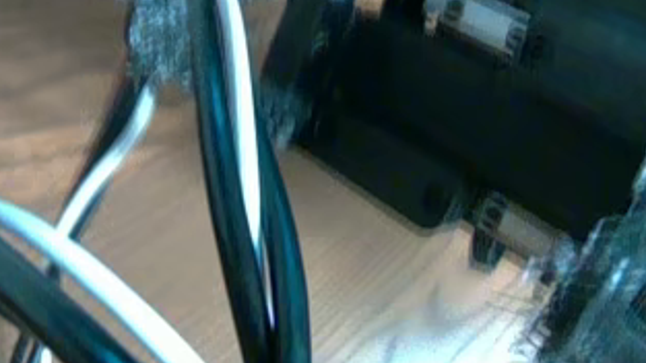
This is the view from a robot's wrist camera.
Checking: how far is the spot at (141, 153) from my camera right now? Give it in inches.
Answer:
14
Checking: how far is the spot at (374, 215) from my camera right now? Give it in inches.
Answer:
19
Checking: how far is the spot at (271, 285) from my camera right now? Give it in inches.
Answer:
3
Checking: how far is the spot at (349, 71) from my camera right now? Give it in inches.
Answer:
8
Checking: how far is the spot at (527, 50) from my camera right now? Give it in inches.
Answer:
7
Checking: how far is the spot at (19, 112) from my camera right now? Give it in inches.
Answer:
12
